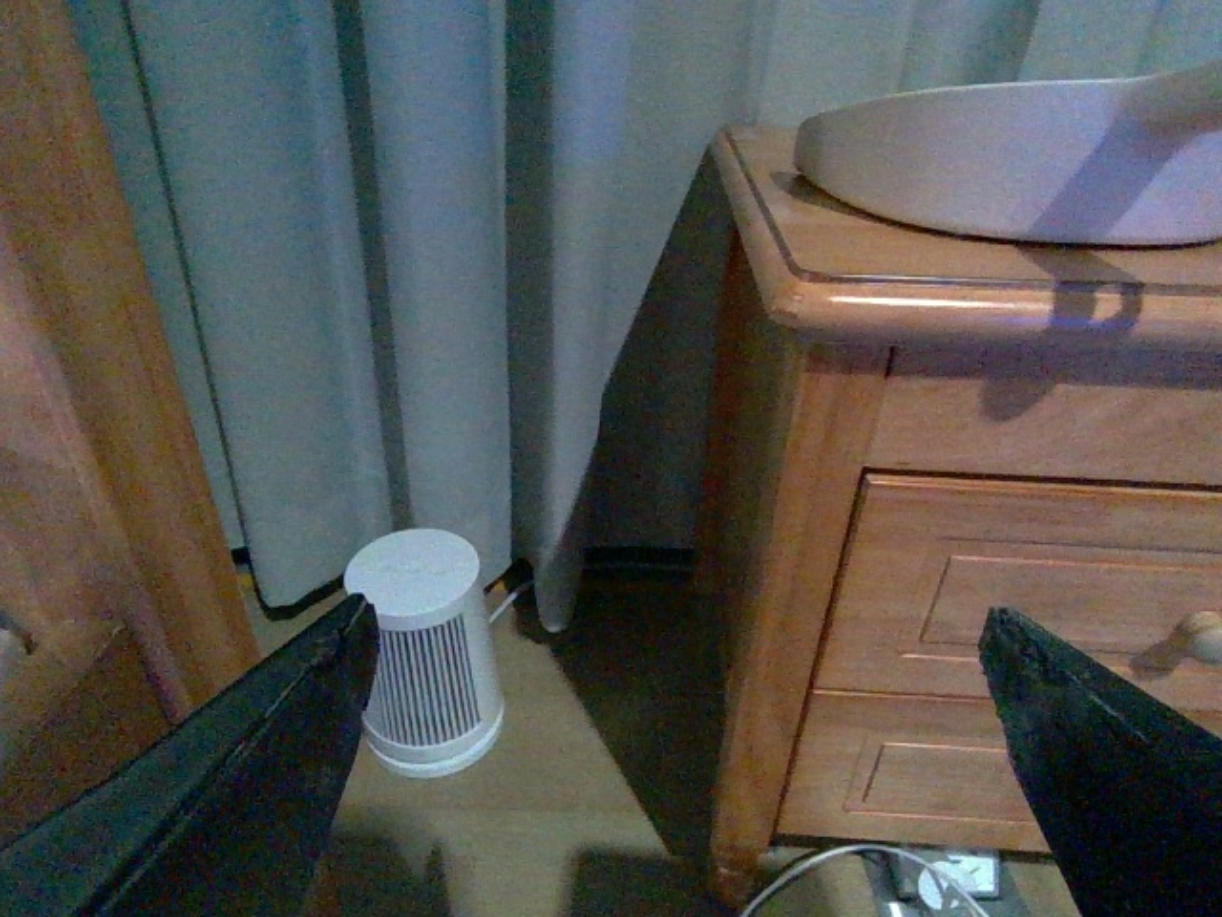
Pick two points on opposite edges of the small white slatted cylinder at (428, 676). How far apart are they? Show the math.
Physical size ≈ 23.3 cm
Edge pixels: (409, 529), (442, 775)
Size in pixels = √((442 - 409)² + (775 - 529)²) = 248 px
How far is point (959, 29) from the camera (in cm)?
56.7
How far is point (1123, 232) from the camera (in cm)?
33.2
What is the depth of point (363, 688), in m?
0.088
